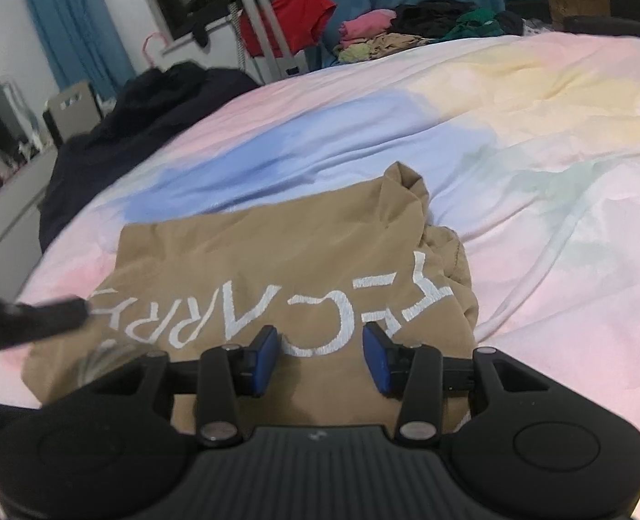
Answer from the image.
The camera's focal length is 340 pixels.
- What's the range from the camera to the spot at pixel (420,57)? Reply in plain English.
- The camera's distance to the spot at pixel (420,57) comes out to 475 mm.
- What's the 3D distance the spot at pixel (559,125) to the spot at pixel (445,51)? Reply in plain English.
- The spot at pixel (445,51) lies at a distance from the spot at pixel (559,125) of about 286 mm.
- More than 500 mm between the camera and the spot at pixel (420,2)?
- yes
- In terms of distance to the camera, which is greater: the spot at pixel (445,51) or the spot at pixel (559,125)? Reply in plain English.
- Comparing the spot at pixel (559,125) and the spot at pixel (445,51), the more distant object is the spot at pixel (445,51).
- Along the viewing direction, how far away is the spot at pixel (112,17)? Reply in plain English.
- Looking through the camera, the spot at pixel (112,17) is about 1478 mm away.
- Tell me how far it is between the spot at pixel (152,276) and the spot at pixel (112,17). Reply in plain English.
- The straight-line distance between the spot at pixel (152,276) and the spot at pixel (112,17) is 2393 mm.
